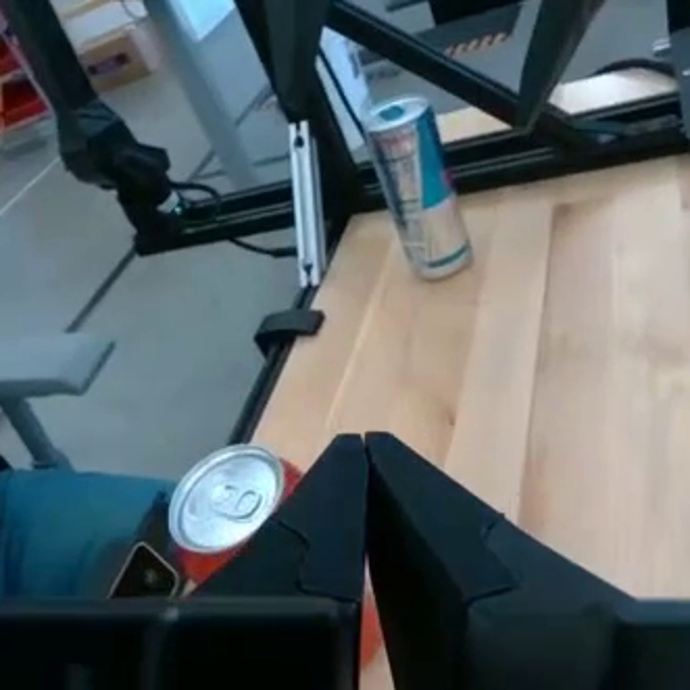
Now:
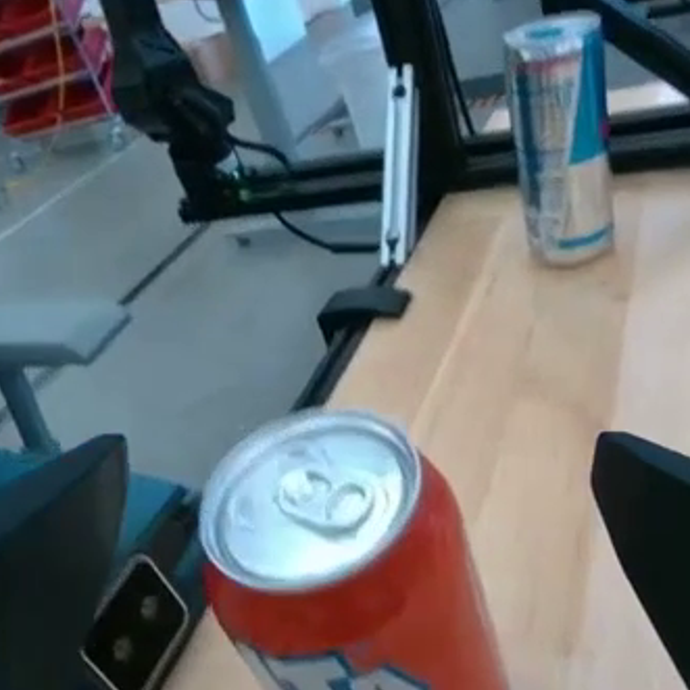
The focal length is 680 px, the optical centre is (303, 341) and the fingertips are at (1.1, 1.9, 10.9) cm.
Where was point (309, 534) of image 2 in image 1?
[226, 520]
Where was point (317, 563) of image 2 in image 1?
[232, 535]
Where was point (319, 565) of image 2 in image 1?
[233, 536]
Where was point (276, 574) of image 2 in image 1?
[210, 544]
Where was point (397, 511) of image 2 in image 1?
[273, 501]
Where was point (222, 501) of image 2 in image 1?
[181, 507]
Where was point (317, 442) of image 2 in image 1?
[231, 466]
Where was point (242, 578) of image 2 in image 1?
[194, 549]
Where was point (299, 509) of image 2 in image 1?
[220, 507]
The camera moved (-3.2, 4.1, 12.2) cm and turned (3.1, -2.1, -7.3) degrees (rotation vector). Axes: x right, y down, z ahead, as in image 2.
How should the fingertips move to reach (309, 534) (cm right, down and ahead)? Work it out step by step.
Match in image 1: (226, 520)
Lens distortion: small
Corrected for the turn = (226, 520) rotated by (-3.1, 2.1, 7.3) degrees = (225, 549)
Shift in x = 225 - 309 = -84 px
Pixels from centre = 225 - 303 = -78 px
Depth = (focal length * move right - pixels from centre * move ahead) / shift = (680 * (-3.2) - (-78) * 12.2) / (-84) = (-2176 - (-951.6)) / (-84) = -1224.4 / (-84) = 14.6 cm
Right of the camera = (x - centre x) * depth / focal length = (309 - 303) * 14.6 / 680 = 0.1 cm
Down from the camera = (y - centre y) * depth / focal length = (534 - 341) * 14.6 / 680 = 4.1 cm
Offset = (right, down, depth) - fingertips = (0.1, 4.1, 14.6) - (1.1, 1.9, 10.9) = (-1.0, 2.2, 3.7) cm
If I closed now, would that point be between the fingertips? no
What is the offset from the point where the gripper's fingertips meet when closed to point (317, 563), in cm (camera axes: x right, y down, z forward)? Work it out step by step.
Match in image 1: (232, 535)
Lens distortion: small
Corrected for the turn = (232, 535) rotated by (-3.1, 2.1, 7.3) degrees = (229, 565)
Shift in x = 229 - 317 = -88 px
Pixels from centre = 229 - 303 = -74 px
Depth = (focal length * move right - pixels from centre * move ahead) / shift = (680 * (-3.2) - (-74) * 12.2) / (-88) = (-2176 - (-902.8)) / (-88) = -1273.2 / (-88) = 14.5 cm
Right of the camera = (x - centre x) * depth / focal length = (317 - 303) * 14.5 / 680 = 0.3 cm
Down from the camera = (y - centre y) * depth / focal length = (563 - 341) * 14.5 / 680 = 4.7 cm
Offset = (right, down, depth) - fingertips = (0.3, 4.7, 14.5) - (1.1, 1.9, 10.9) = (-0.8, 2.8, 3.6) cm
If I closed now, would that point be between the fingertips? no
